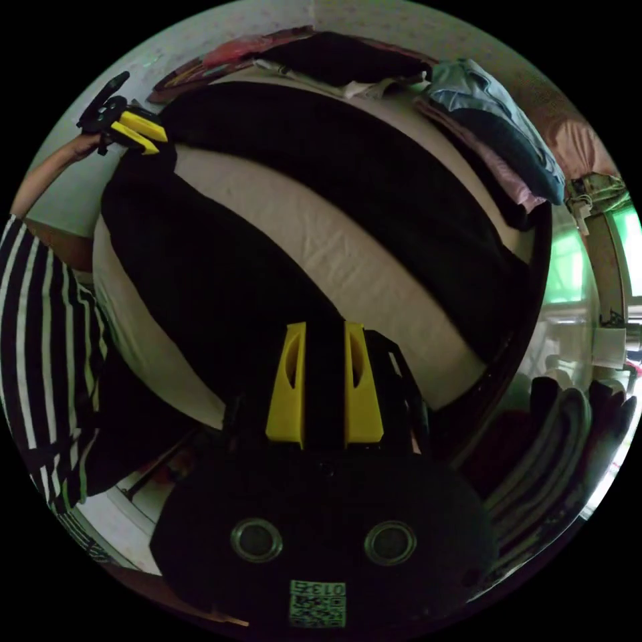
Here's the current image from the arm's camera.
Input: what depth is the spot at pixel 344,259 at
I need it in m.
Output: around 0.168 m
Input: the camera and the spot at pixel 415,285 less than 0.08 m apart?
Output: nope
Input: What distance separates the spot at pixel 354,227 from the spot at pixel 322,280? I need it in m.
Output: around 0.060 m
